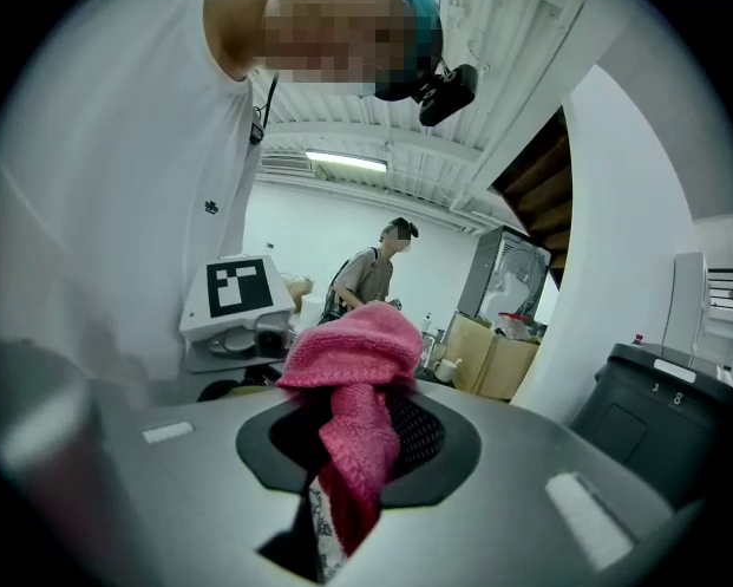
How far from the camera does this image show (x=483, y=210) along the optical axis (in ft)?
7.619

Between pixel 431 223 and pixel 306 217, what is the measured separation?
253.5 centimetres

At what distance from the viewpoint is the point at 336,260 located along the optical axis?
11.345 feet

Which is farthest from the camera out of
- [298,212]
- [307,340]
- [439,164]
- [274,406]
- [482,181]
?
[298,212]

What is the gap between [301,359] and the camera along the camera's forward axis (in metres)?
0.088

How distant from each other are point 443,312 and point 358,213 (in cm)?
250.6

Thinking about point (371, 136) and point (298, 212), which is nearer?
point (371, 136)

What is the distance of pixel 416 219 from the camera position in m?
3.167

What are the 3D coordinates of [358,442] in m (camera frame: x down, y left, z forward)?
(0.067, 0.004, 0.067)

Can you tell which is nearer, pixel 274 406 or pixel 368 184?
pixel 274 406

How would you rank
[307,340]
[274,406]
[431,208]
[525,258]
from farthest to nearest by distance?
[431,208]
[525,258]
[307,340]
[274,406]

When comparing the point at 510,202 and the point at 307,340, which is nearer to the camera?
the point at 307,340

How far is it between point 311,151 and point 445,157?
5.781 ft

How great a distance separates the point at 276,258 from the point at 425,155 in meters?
3.427

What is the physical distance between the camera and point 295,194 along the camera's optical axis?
137.41 inches

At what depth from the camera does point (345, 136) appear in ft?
5.797

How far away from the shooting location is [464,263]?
3.066 meters

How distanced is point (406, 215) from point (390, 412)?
11.611 feet

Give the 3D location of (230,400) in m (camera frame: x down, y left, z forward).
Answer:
(0.049, 0.061, 0.062)

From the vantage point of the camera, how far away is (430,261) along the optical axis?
3177 mm

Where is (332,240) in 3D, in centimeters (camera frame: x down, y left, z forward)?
(-106.2, 68.3, 344.5)

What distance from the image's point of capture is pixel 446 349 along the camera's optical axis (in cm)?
109.7
